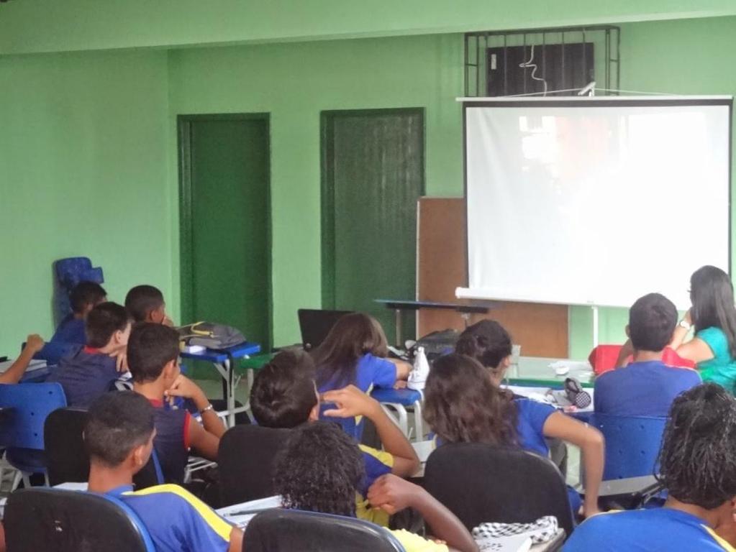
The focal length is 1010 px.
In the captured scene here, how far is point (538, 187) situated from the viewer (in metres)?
6.55

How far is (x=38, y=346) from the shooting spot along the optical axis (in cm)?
470

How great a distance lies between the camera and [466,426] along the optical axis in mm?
2887

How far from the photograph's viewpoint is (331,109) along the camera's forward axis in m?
7.49

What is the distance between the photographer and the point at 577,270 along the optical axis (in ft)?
21.3

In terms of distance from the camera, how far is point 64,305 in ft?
22.9

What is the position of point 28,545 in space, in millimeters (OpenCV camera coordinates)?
(-803, 639, 2391)

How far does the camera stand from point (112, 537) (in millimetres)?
2291

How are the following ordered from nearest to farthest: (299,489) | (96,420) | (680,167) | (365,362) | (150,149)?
(299,489) → (96,420) → (365,362) → (680,167) → (150,149)

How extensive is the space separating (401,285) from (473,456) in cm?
477

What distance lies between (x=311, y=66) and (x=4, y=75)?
220 centimetres

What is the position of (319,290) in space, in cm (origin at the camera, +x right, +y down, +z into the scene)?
(-37, 11, 766)

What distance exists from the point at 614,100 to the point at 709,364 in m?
2.42

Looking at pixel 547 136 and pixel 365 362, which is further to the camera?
pixel 547 136

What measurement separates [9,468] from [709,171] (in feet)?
14.1

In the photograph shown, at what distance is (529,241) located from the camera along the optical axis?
6.61 m

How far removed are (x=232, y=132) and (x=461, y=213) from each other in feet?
6.91

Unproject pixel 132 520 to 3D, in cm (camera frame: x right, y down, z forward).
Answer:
(-53, 55, 227)

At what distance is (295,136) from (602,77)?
7.65 feet

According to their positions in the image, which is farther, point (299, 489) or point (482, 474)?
point (482, 474)

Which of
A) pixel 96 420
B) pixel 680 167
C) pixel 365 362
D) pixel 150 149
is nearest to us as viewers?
pixel 96 420

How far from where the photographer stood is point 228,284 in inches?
319

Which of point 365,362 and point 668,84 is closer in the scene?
point 365,362
